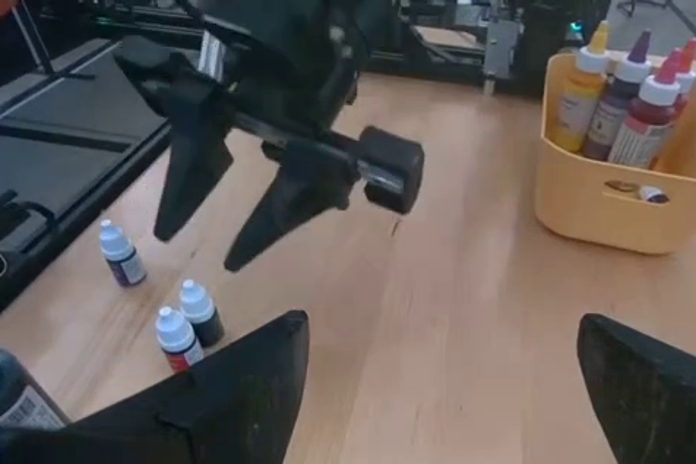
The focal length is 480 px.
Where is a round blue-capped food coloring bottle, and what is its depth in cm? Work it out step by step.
Location: (119, 251)
Opposite edges: (104, 222), (135, 284)
Size in pixels = sqrt((135 - 104)^2 + (284 - 222)^2) = 69 px
Actual size: about 4.6 cm
Distance = focal length * actual size / size in pixels = 480 * 4.6 / 69 = 32.0 cm
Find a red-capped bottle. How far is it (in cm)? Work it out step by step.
Location: (652, 114)
Opposite edges: (634, 101), (672, 119)
Size in pixels = sqrt((672 - 634)^2 + (119 - 101)^2) = 42 px
Actual size: about 3.3 cm
Distance = focal length * actual size / size in pixels = 480 * 3.3 / 42 = 37.7 cm
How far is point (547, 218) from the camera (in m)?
0.364
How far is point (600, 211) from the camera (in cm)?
34.0
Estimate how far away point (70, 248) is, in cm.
33.7
